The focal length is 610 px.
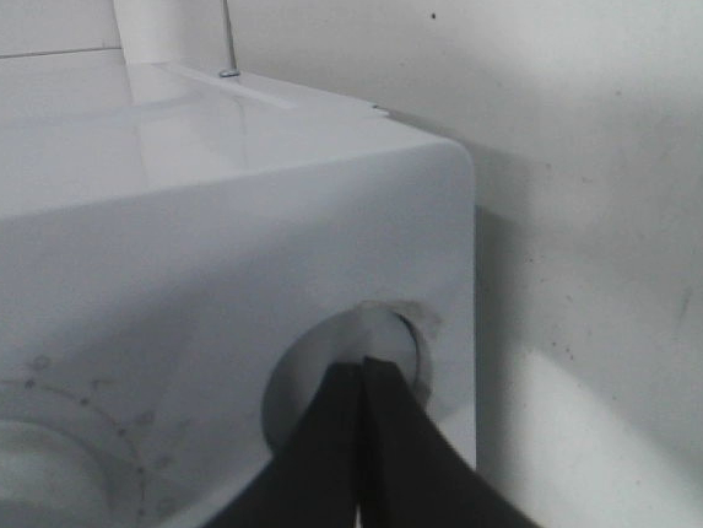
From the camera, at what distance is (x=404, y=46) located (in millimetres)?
165

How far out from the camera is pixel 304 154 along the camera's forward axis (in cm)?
11.0

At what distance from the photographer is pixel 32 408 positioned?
0.094 metres

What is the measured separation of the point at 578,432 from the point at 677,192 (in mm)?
58

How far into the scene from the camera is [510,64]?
126 mm

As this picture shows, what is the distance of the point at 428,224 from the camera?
11.4 cm

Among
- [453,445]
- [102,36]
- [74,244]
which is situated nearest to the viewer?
[74,244]

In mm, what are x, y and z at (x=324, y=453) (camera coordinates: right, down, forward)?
(-4, 26, 84)

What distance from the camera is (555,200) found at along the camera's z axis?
122 mm

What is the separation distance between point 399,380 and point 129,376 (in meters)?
0.045

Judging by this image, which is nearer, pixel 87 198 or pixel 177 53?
pixel 87 198

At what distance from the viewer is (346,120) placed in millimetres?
138

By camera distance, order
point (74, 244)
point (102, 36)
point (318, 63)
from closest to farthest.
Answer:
1. point (74, 244)
2. point (318, 63)
3. point (102, 36)

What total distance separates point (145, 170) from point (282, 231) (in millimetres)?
26

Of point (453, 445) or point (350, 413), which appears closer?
point (350, 413)

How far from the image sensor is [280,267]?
104 mm

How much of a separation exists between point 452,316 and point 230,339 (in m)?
0.045

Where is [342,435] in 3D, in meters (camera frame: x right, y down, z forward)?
(-0.001, 0.025, 0.089)

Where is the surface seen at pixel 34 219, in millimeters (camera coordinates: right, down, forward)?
(-45, -6, 87)

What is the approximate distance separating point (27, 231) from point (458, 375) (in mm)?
84

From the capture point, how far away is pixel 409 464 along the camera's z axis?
3.20 inches

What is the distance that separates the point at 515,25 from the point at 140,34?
2.114ft
